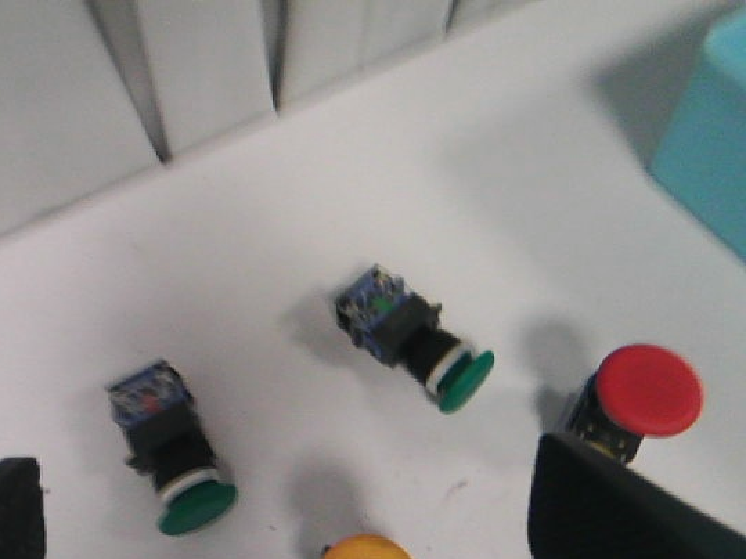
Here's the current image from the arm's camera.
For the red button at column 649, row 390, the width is 4 cm.
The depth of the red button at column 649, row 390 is 27 cm.
